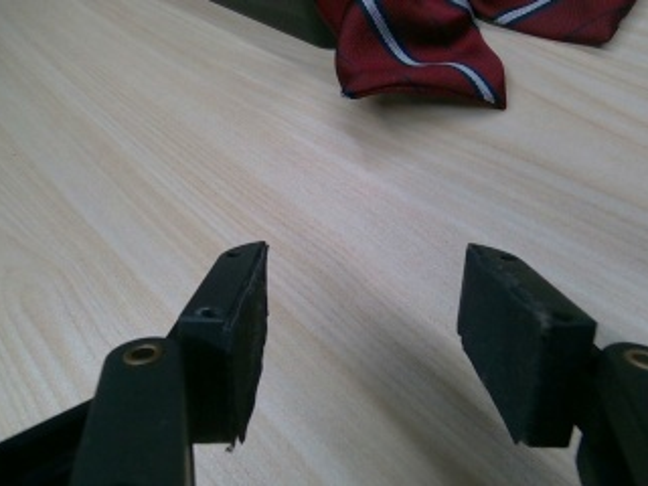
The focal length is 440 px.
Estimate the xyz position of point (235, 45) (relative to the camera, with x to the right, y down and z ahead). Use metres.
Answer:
(-0.042, -0.095, 0.210)

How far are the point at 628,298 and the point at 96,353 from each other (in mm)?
171

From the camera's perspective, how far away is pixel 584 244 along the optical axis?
5.26 inches

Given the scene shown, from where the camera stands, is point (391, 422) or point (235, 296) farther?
point (391, 422)

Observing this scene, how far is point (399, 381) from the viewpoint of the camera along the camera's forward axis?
12.8cm

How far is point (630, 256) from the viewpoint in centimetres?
12.9

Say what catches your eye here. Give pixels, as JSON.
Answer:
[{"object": "red striped bow tie", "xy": [420, 47]}]

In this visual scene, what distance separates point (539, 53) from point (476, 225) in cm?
7.8

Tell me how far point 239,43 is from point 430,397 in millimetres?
178

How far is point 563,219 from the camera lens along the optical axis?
138 mm

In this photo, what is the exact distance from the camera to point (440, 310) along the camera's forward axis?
0.442ft

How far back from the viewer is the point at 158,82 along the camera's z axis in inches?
8.32

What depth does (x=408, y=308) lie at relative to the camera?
0.450 ft

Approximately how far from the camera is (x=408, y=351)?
0.132 meters

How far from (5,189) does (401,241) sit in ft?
0.607

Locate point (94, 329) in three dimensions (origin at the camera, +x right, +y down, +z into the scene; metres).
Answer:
(-0.084, 0.031, 0.159)

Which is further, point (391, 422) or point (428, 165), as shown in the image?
point (428, 165)

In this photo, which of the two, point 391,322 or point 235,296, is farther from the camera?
point 391,322
